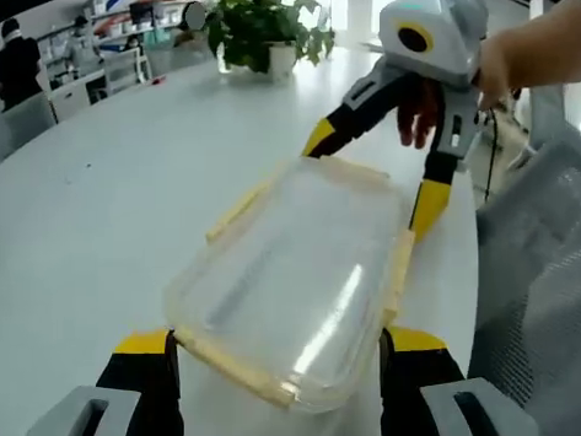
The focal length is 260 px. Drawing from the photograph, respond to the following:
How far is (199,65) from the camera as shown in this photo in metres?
1.036

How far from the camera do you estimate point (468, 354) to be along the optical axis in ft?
0.508

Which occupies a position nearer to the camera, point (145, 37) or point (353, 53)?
point (353, 53)

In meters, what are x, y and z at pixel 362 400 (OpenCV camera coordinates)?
(0.050, 0.124, 0.141)

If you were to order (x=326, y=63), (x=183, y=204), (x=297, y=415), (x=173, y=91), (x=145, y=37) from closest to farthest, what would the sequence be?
(x=297, y=415), (x=183, y=204), (x=173, y=91), (x=326, y=63), (x=145, y=37)

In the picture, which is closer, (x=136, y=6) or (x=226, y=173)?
(x=226, y=173)

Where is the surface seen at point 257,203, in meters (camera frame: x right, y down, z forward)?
(-0.022, -0.010, 0.172)

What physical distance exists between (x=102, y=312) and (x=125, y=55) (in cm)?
291.1

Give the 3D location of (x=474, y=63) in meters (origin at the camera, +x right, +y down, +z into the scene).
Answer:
(0.136, -0.111, 0.129)

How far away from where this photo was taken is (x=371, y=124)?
212 millimetres

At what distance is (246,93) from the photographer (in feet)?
1.993

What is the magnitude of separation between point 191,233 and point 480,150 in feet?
9.198

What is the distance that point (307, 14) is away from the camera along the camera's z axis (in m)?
0.590

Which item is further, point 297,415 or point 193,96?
point 193,96

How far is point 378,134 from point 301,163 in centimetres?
28.4

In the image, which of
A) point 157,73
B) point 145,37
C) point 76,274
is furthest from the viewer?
point 145,37

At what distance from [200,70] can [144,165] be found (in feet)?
2.651

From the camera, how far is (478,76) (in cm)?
14.8

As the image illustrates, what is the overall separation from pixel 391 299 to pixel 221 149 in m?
0.337

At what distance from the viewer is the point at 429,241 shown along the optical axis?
247 mm

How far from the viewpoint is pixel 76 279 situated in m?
0.198

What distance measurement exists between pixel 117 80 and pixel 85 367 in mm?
2895

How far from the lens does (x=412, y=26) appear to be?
12.2 cm
